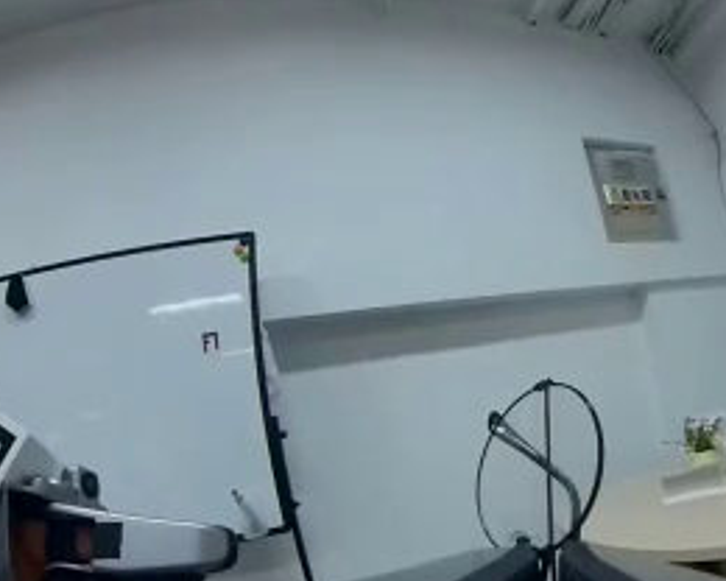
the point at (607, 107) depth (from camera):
6.1 ft.
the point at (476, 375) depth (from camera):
5.3 ft.
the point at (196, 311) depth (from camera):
4.6 ft.
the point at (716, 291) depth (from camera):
5.2 ft.
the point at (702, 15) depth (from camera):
5.7 ft.
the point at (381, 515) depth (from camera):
4.8 ft.
